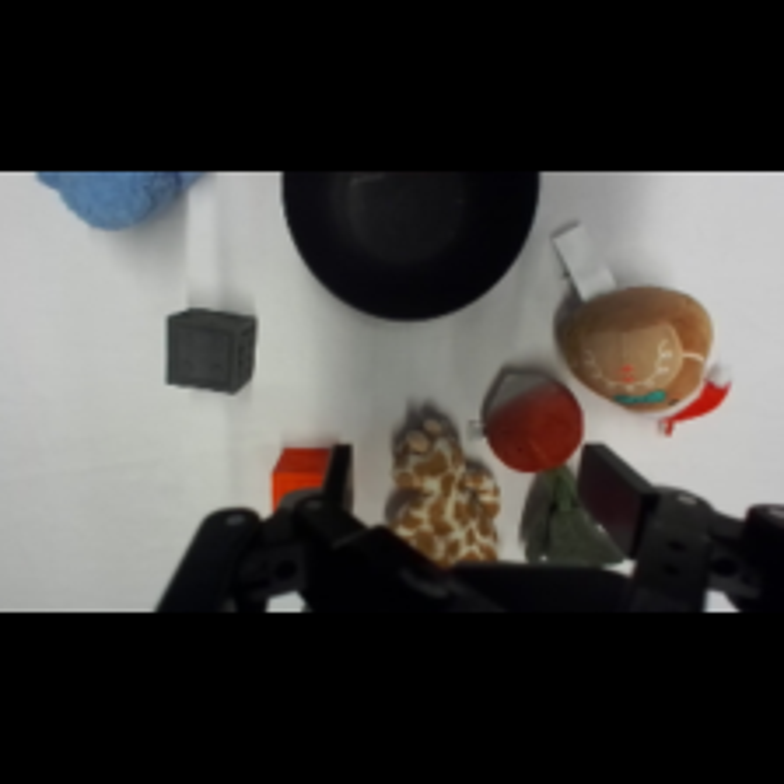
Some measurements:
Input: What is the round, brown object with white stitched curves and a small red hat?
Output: A plush toy
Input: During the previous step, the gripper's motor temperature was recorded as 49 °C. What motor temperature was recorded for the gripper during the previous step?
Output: The gripper's motor temperature was recorded as 49 °C.
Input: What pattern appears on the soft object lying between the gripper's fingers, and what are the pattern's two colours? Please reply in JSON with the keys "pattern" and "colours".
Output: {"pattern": "giraffe-like patches", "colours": ["brown", "cream"]}
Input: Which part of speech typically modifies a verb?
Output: An adverb typically modifies a verb.
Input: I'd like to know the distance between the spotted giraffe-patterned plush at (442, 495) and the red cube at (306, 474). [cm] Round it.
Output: The distance is about 12 cm.
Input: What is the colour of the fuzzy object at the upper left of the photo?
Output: Light blue
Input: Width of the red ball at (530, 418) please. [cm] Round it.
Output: 8 cm, roughly.
